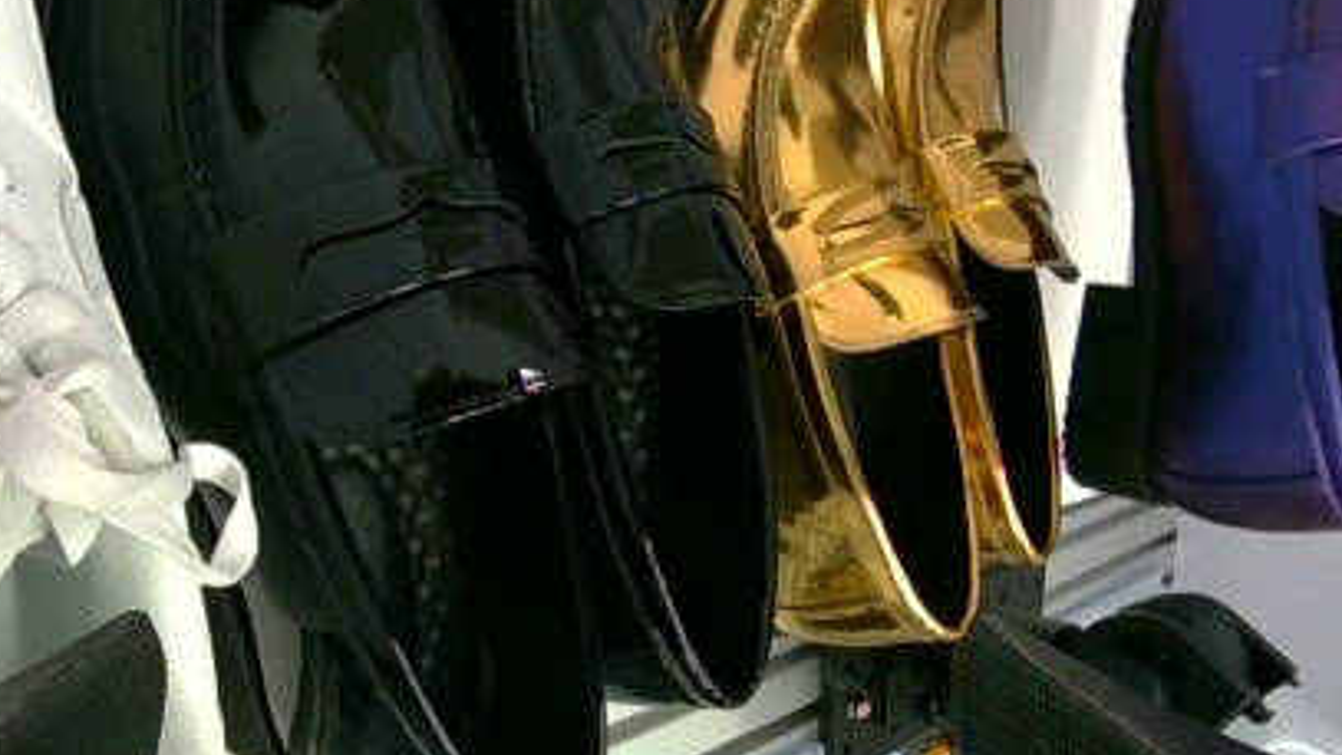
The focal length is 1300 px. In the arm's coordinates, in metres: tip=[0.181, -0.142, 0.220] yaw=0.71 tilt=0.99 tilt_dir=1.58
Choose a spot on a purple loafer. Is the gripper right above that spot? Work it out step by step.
Purple loafer: at (1300, 136)
Spot straight below the gripper: (145, 514)
Gap right in the image: about 0.390 m
Gap up in the image: about 0.080 m
Image right, in the arm's axes = (cos(yaw), sin(yaw)) = (cos(0.71), sin(0.71)) = (0.758, 0.652)
Image up, in the arm's axes = (-sin(yaw), cos(yaw)) = (-0.652, 0.758)
Move = gap right * image right + gap up * image up = 0.390 * (0.758, 0.652) + 0.080 * (-0.652, 0.758) = (0.243, 0.315) m
Goal = tip + move = (0.181, -0.142) + (0.243, 0.315) = (0.424, 0.173) m
Length of the move = sqrt(0.243^2 + 0.315^2) = 0.398 m
Lined up (within 0.02 m)? 0.398 >= 0.02, so no
